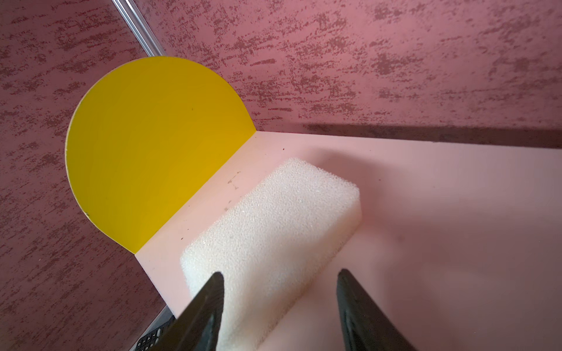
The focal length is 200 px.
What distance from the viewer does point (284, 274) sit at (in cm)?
10.4

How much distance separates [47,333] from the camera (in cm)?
46.9

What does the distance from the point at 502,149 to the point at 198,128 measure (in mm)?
263

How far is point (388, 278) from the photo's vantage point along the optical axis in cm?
10.7

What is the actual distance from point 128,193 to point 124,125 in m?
0.059

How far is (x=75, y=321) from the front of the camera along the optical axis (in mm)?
506

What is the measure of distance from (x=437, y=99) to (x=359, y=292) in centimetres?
25.3

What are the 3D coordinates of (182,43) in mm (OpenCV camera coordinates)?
(-222, -278, 461)

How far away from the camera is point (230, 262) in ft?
0.386

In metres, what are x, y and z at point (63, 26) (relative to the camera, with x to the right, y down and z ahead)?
(-0.456, -0.287, 0.419)

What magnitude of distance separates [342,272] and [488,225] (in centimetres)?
8.8

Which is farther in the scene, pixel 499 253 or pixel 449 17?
pixel 449 17

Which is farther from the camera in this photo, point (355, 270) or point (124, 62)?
point (124, 62)

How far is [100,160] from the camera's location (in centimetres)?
16.8

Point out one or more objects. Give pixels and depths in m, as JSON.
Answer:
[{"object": "white sponge", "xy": [274, 231], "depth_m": 0.122}]

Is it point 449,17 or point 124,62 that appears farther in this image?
point 124,62

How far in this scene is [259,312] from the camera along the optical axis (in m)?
0.099

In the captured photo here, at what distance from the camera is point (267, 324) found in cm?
10.5
